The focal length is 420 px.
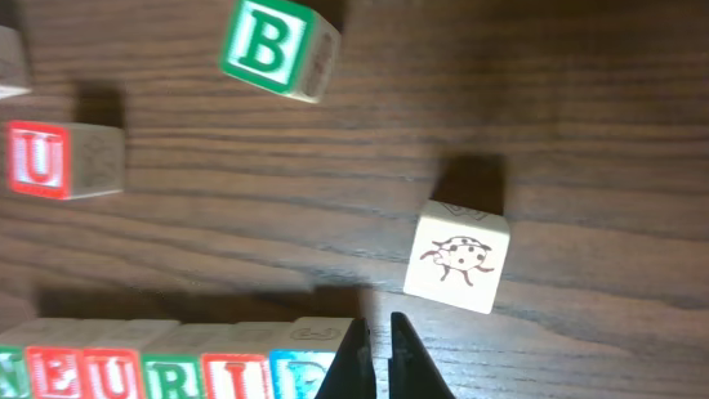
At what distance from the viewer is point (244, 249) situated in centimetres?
19.3

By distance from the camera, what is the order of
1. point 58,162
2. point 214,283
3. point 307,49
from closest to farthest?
1. point 307,49
2. point 58,162
3. point 214,283

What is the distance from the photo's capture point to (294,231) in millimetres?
185

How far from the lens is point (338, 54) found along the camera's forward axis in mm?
170

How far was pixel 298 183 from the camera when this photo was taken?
0.597 ft

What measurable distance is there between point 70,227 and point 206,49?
0.12m

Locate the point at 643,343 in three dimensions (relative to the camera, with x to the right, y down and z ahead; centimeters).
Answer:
(11.1, 5.5, 15.5)

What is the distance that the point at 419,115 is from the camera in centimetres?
16.5

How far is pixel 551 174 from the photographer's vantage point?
0.16 meters

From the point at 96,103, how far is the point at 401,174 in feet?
0.49

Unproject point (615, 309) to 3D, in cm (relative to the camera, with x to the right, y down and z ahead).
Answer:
(10.0, 4.2, 15.6)

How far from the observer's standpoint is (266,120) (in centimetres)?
18.2

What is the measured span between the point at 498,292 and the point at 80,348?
0.596 ft

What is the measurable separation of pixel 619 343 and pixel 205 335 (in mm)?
172

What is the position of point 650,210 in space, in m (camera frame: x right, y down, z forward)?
(0.109, 0.004, 0.149)

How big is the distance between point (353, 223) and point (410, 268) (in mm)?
42

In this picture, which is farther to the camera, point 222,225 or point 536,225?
point 222,225

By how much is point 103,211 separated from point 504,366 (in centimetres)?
20.0

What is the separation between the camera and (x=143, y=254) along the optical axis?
0.21 meters

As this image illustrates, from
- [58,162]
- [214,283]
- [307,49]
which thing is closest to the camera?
[307,49]

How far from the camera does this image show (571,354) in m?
0.16

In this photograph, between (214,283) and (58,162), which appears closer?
(58,162)
